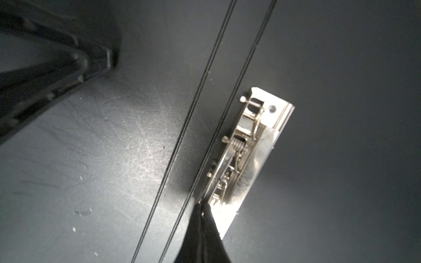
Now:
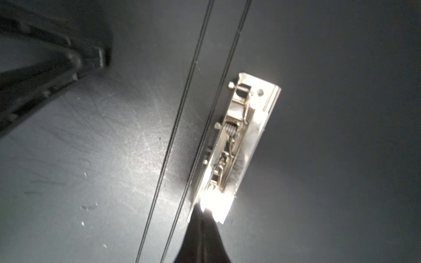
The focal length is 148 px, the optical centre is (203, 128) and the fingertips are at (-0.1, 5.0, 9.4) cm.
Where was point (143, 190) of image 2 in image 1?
[142, 199]
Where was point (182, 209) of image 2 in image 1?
[181, 221]
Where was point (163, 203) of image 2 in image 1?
[161, 214]
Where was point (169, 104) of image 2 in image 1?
[176, 113]
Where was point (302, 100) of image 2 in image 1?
[316, 120]
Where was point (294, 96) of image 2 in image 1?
[306, 117]
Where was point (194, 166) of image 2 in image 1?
[197, 177]
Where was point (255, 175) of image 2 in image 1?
[260, 192]
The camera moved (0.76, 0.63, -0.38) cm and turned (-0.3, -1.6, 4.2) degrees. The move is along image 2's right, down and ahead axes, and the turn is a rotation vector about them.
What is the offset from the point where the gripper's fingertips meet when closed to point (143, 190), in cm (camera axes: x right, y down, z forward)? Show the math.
Same point in image 1: (142, 199)
Lens distortion: small
Without the rotation = (142, 199) rotated by (0.3, 1.6, -4.2) degrees = (152, 201)
Shift in y = 201 - 190 = 11 px
Pixels from centre = 201 - 128 = 73 px
Depth = (focal length * move down - pixels from centre * move ahead) / shift = (148 * 0.63 - 73 * (-0.38)) / 11 = (93.24 - (-27.74)) / 11 = 120.98 / 11 = 11.0 cm
Right of the camera ~ -4.4 cm
Down from the camera ~ 4.4 cm
From the fingertips = (right, down, depth) - fingertips = (-4.4, 4.4, 11.0) - (-0.1, 5.0, 9.4) = (-4.3, -0.6, 1.6) cm
If I closed now, would that point be between the fingertips? no
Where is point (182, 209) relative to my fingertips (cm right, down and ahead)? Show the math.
Same point in image 1: (181, 221)
Lens distortion: small
Without the rotation = (181, 221) rotated by (0.3, 1.6, -4.2) degrees = (192, 221)
Shift in y = 221 - 209 = 12 px
Pixels from centre = 221 - 128 = 93 px
Depth = (focal length * move down - pixels from centre * move ahead) / shift = (148 * 0.63 - 93 * (-0.38)) / 12 = (93.24 - (-35.34)) / 12 = 128.58 / 12 = 10.7 cm
Right of the camera ~ -1.5 cm
Down from the camera ~ 5.5 cm
From the fingertips = (right, down, depth) - fingertips = (-1.5, 5.5, 10.7) - (-0.1, 5.0, 9.4) = (-1.4, 0.5, 1.3) cm
If I closed now, would that point be between the fingertips? maybe
